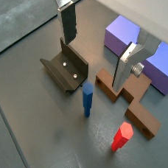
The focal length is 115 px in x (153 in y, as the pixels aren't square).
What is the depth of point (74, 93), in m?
0.335
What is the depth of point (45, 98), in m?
0.327
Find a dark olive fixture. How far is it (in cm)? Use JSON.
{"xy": [67, 69], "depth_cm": 36.4}
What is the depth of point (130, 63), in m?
0.105
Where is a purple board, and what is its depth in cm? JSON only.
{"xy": [121, 37], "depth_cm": 35.6}
